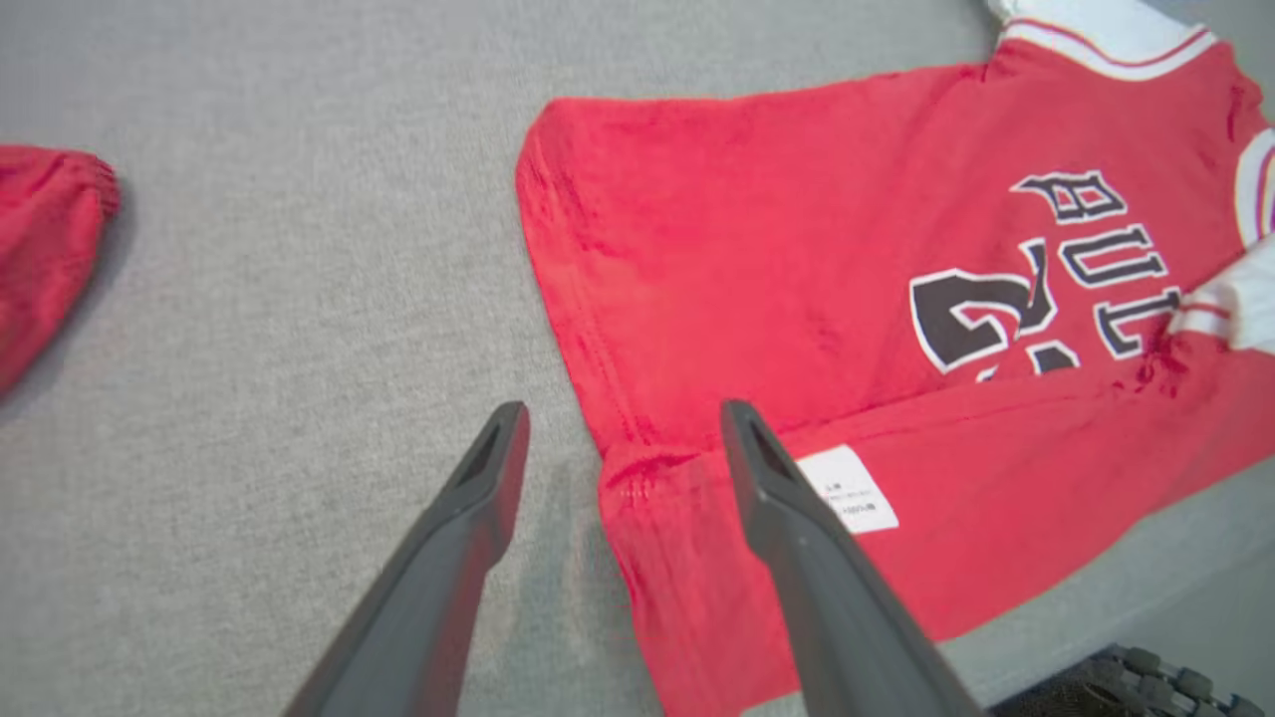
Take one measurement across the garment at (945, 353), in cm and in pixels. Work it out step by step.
Actual size ≈ 22.9 cm
Endpoints: (871, 78), (1014, 606)
Apparent size = √((1014 − 871)² + (606 − 78)²) = 547 px
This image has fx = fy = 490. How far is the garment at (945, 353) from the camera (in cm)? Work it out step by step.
Depth = focal length × actual size ÷ apparent size = 490 × 22.9 ÷ 547 = 20.5 cm
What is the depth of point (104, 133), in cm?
20.0
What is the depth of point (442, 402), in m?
0.174
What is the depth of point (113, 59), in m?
0.217
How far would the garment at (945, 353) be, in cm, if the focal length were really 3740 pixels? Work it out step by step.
Depth = focal length × actual size ÷ apparent size = 3740 × 22.9 ÷ 547 = 156.6 cm
